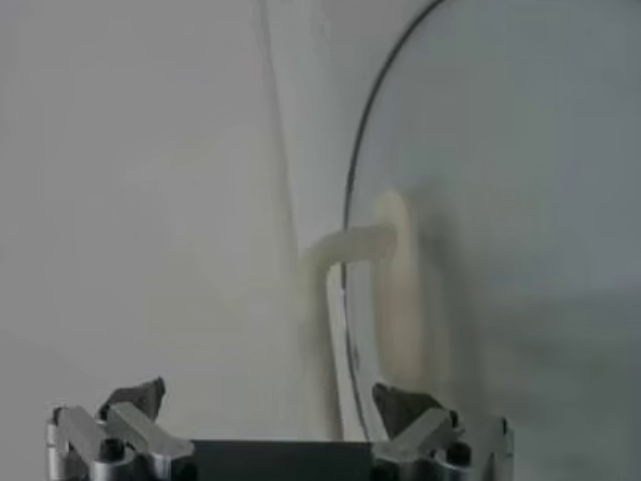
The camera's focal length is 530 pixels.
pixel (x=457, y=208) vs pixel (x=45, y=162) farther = Pixel (x=45, y=162).
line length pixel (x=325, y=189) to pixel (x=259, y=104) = 20 centimeters.
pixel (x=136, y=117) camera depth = 52 centimeters.
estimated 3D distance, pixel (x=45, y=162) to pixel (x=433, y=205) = 39 centimeters.
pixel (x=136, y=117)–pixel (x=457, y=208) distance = 39 centimeters.
